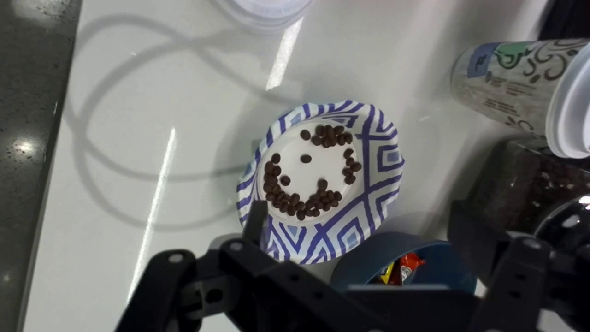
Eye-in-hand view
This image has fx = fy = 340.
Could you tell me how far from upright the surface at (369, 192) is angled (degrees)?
~19°
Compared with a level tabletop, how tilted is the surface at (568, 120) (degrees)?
~31°
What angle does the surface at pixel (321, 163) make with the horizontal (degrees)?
~1°
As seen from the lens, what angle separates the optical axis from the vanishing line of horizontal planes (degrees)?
~58°
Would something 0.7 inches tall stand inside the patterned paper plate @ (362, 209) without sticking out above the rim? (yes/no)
yes
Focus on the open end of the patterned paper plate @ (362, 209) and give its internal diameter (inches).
~5.3 inches
